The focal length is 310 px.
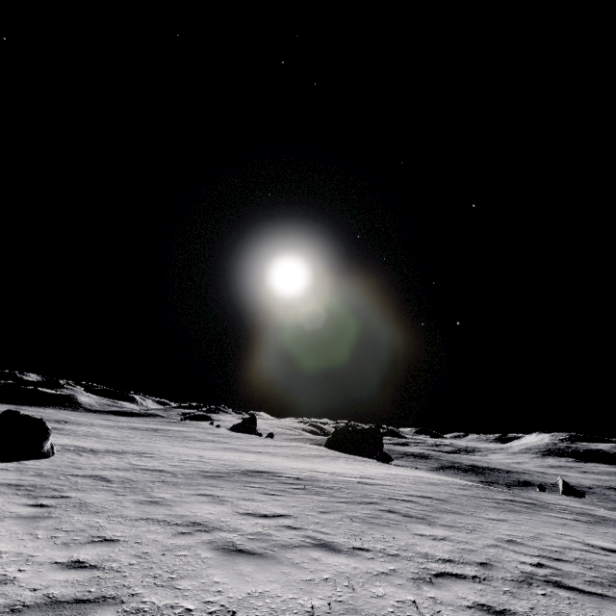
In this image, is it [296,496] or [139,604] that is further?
[296,496]

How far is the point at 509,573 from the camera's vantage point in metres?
5.57

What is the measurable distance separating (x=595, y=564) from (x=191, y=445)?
39.2m

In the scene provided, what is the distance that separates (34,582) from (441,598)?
5.38 meters

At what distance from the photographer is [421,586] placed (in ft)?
15.3

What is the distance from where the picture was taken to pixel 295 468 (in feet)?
66.1

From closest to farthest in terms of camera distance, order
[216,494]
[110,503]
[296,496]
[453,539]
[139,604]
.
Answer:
[139,604], [453,539], [110,503], [216,494], [296,496]

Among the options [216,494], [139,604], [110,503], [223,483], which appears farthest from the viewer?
[223,483]

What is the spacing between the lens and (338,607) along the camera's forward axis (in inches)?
153

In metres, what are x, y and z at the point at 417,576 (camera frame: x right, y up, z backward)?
(1.79, -4.38, -5.04)

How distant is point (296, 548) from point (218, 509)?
318cm

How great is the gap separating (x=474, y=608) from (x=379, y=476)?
681 inches

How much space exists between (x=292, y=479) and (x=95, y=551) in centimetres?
1101

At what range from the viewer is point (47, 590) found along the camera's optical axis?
369 cm

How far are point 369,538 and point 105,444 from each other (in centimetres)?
3092

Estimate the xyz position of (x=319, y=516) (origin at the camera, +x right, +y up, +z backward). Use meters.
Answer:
(0.29, -5.53, -8.18)

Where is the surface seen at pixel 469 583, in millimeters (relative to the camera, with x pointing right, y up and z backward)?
(2593, -4435, -4953)

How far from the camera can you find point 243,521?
7180 millimetres

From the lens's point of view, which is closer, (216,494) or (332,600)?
(332,600)

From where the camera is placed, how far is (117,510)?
724cm

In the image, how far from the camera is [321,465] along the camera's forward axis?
1001 inches

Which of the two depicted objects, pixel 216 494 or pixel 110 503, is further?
pixel 216 494

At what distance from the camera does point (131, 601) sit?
364 centimetres
